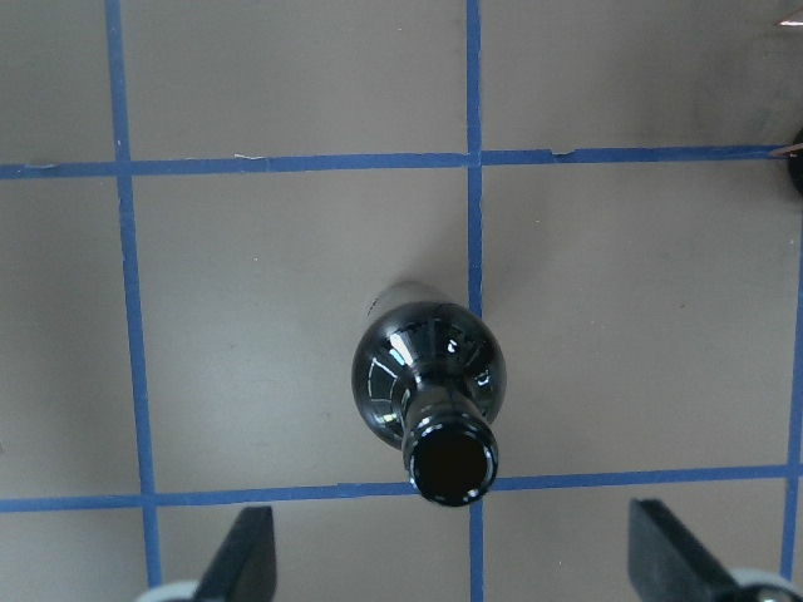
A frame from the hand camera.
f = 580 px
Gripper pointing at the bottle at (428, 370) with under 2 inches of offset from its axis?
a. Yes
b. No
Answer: a
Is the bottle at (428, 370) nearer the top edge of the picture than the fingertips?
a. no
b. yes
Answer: b
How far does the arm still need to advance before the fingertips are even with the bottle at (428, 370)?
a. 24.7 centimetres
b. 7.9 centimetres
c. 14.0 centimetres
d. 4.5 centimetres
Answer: b
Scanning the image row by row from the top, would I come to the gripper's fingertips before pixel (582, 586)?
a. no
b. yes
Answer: b
